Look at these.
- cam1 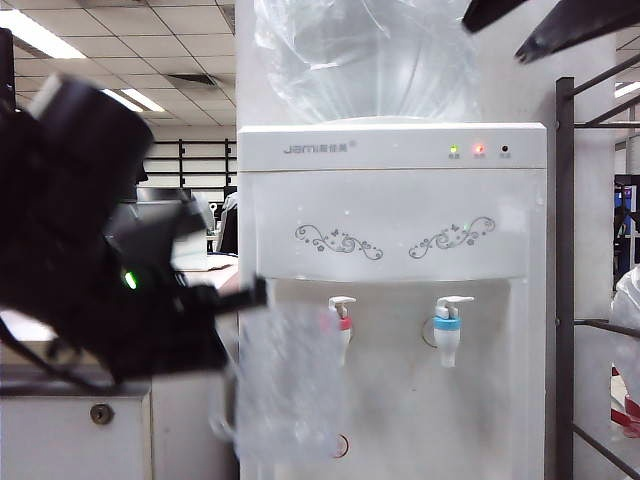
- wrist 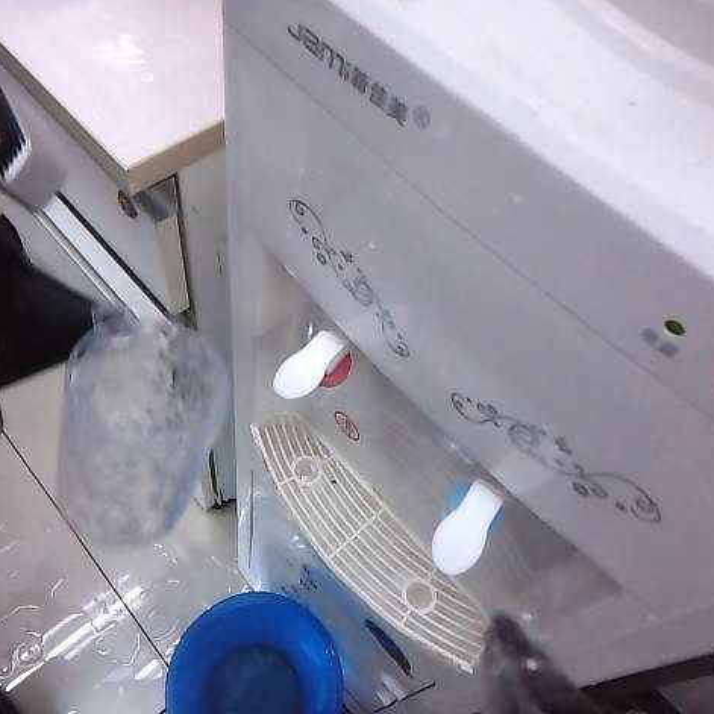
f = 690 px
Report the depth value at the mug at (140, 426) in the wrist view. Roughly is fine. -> Looks like 12 inches.
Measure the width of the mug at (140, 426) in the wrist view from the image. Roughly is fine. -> Approximately 3 inches.
